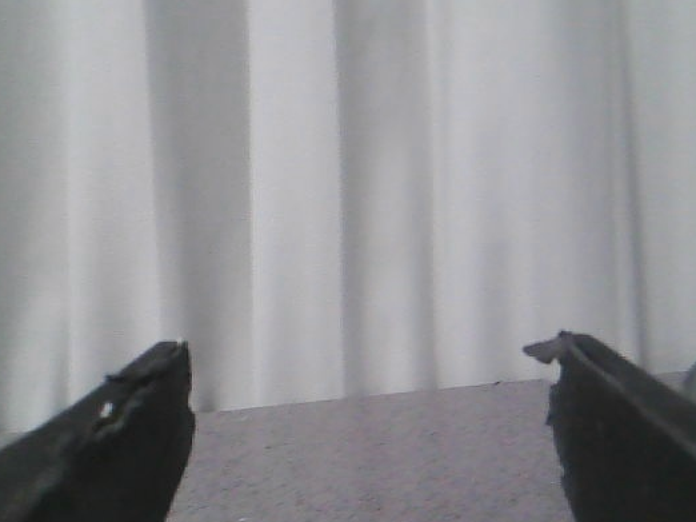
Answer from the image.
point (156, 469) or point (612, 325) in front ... Point (156, 469)
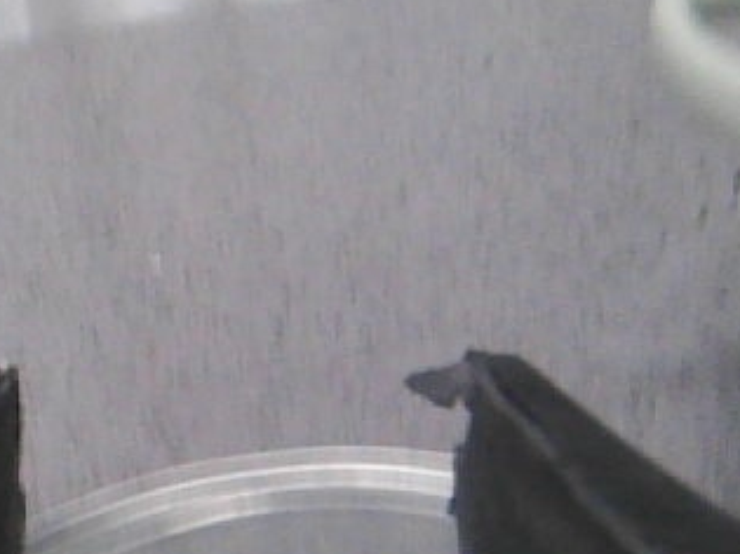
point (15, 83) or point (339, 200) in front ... Point (339, 200)
